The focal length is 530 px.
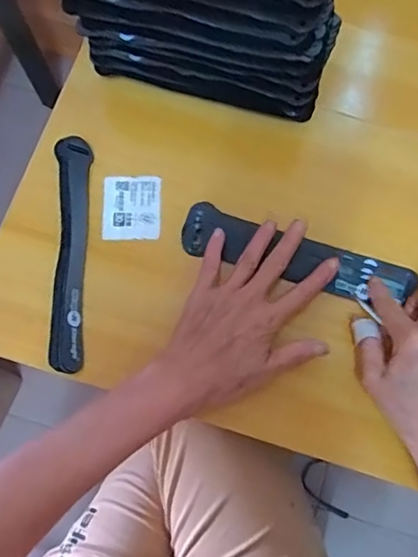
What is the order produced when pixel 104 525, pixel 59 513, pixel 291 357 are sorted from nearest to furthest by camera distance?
pixel 59 513
pixel 291 357
pixel 104 525

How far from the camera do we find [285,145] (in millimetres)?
522

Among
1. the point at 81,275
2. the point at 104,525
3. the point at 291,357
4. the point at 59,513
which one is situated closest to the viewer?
the point at 59,513

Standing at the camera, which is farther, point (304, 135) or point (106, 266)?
point (304, 135)

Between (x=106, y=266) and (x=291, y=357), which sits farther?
(x=106, y=266)

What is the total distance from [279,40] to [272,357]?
246mm

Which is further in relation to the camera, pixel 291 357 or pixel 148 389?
pixel 291 357

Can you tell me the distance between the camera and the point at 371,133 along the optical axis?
20.21 inches

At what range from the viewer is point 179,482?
45.8cm

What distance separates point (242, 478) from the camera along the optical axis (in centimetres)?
45.0

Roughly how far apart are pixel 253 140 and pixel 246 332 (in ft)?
0.715

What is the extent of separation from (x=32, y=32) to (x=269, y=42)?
2.060 ft

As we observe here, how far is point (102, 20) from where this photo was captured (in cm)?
45.0

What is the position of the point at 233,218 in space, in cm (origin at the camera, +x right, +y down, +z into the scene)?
(2.1, -5.2, 46.1)

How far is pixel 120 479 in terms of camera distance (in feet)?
1.697

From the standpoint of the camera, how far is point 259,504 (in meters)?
0.450

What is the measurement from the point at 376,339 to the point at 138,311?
0.202 meters

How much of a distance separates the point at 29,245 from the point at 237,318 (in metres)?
0.211

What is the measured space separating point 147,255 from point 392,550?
2.196ft

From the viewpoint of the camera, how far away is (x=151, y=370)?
1.191 feet

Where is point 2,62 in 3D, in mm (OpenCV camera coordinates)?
(-425, -445, 1134)

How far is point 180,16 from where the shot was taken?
0.428 m

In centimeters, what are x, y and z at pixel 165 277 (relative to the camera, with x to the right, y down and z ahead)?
(-3.9, -0.1, 48.6)
